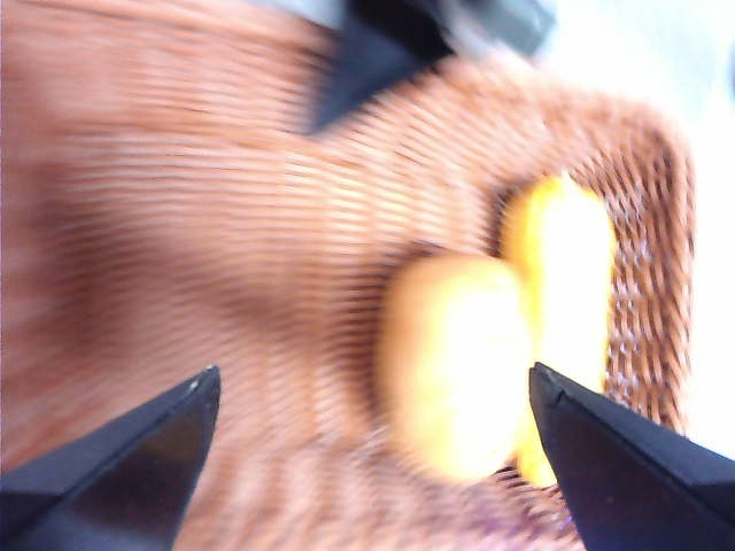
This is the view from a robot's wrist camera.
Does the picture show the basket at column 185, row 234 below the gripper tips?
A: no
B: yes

A: no

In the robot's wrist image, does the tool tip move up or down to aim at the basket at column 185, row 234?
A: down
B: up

B: up

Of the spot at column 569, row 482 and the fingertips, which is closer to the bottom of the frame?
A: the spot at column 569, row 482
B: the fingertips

A: the spot at column 569, row 482

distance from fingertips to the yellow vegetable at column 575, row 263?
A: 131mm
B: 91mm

A: 131mm

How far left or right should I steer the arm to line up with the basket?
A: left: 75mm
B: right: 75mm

A: left: 75mm

